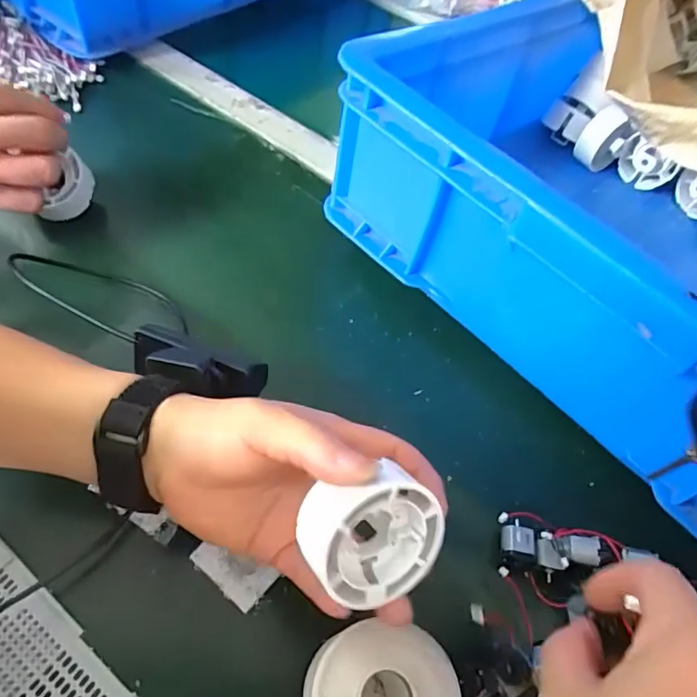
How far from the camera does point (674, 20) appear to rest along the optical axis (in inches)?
19.00

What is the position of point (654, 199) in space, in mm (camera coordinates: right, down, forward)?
(298, -144, 517)

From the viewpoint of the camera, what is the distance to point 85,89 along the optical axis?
510 millimetres

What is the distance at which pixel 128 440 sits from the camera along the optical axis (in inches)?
9.05

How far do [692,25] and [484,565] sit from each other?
1.647 ft

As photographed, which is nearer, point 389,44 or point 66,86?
point 389,44

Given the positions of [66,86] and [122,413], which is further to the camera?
[66,86]

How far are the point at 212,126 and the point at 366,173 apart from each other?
220 mm

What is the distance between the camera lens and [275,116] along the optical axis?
512mm

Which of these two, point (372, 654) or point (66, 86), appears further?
point (66, 86)

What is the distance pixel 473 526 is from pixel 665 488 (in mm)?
115

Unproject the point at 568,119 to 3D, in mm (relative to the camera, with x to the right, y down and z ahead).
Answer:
(209, -217, 508)

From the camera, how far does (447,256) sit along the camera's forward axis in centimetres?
34.6

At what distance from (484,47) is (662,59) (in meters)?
0.210

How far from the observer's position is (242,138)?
487mm

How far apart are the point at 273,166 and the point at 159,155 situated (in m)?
0.113

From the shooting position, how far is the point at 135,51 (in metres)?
0.540

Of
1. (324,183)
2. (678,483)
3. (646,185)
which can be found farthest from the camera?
(646,185)

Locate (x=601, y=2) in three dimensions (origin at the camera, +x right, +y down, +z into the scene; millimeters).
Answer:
(161, -220, 346)

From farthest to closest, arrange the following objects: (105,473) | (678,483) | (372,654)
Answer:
(678,483)
(105,473)
(372,654)

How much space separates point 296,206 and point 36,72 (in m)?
0.271

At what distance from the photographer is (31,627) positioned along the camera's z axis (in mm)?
258

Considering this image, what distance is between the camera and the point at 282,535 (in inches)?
8.94
